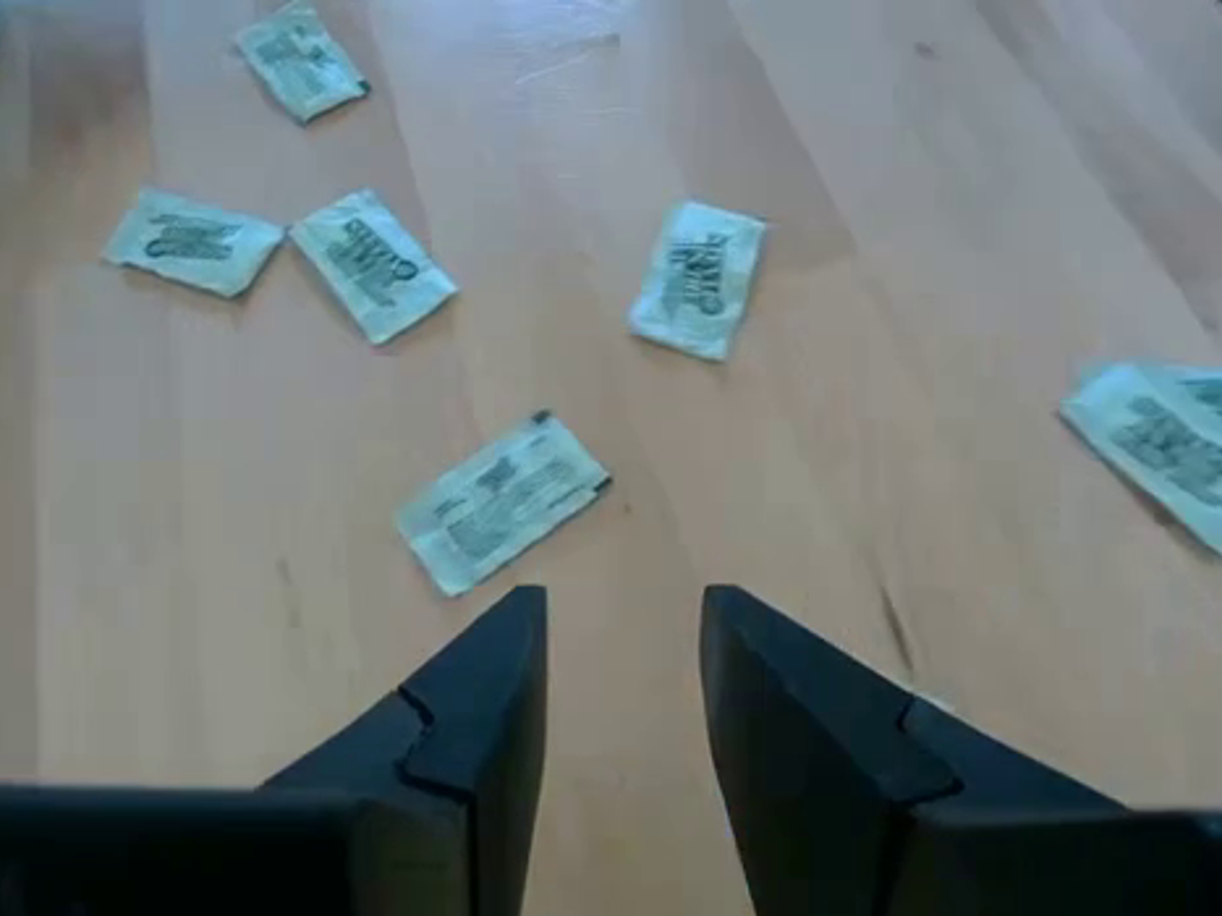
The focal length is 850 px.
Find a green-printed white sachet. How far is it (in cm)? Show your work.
Location: (529, 480)
Opposite edges: (418, 558), (579, 445)
Size in pixels = sqrt((579 - 418)^2 + (558 - 445)^2) = 197 px
True size ≈ 6.0 cm
Distance from the camera = focal length * true size / size in pixels = 850 * 6.0 / 197 = 25.9 cm
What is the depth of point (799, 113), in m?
0.316
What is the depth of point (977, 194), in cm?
29.7
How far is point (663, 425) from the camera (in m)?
0.264
